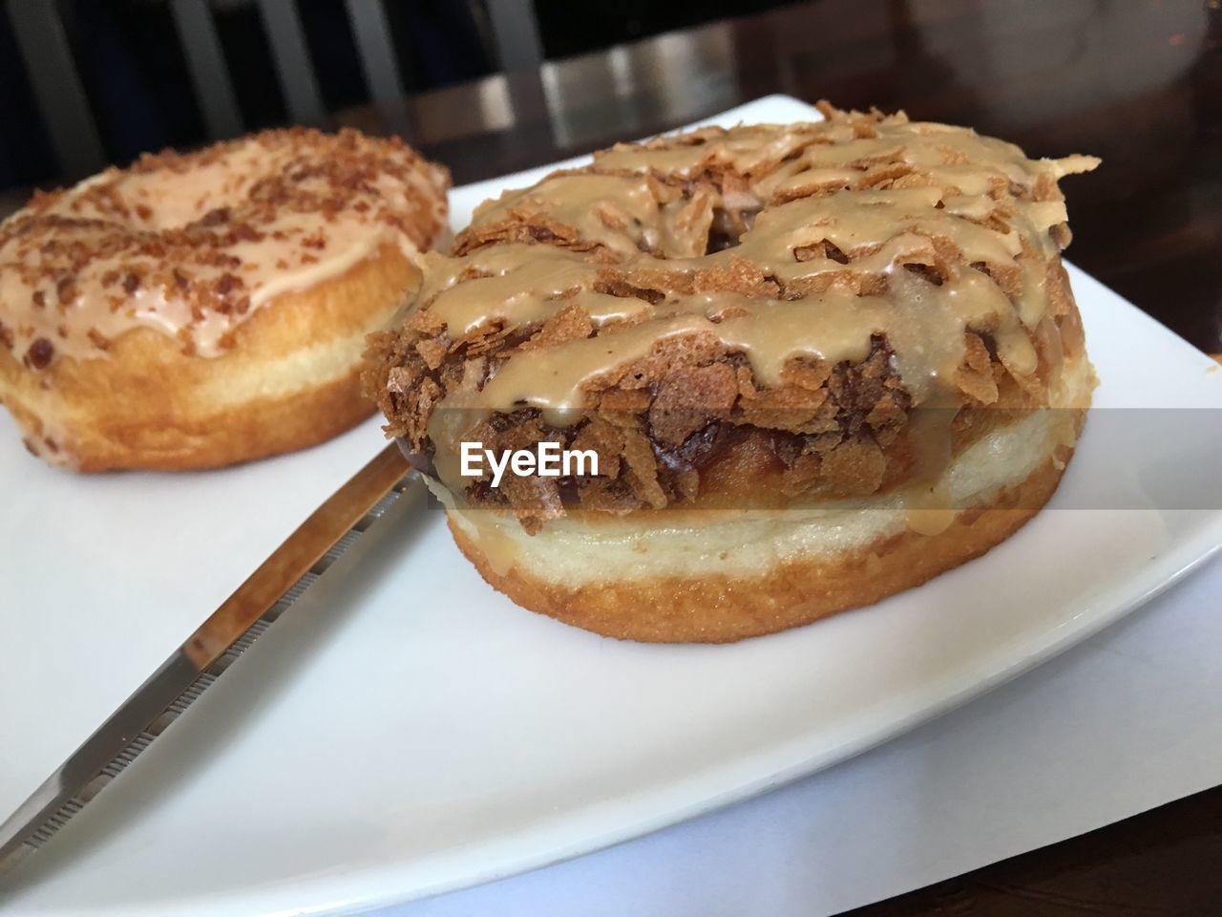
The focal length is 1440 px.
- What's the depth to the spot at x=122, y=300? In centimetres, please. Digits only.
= 24.8
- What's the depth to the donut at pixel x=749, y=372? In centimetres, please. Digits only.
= 17.7
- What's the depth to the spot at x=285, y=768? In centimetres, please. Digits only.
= 19.3
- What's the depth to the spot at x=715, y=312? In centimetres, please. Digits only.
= 18.1
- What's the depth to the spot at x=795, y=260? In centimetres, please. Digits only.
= 18.9
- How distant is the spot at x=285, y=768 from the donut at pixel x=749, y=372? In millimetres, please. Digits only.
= 82
